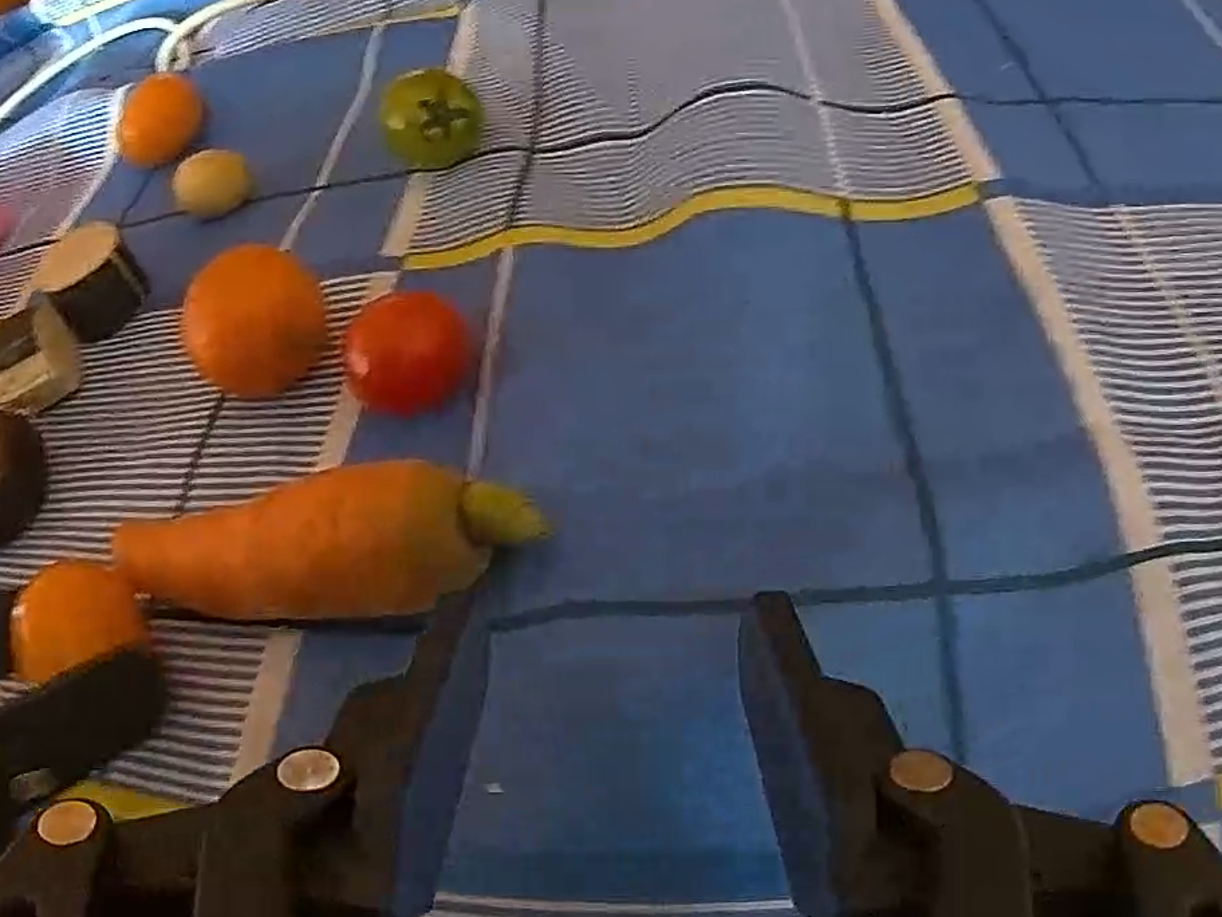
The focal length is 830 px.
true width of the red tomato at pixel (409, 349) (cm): 2.9
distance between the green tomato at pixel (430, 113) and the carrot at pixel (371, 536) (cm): 14.6
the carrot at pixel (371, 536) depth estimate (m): 0.142
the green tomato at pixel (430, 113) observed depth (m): 0.236
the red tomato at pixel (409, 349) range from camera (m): 0.179
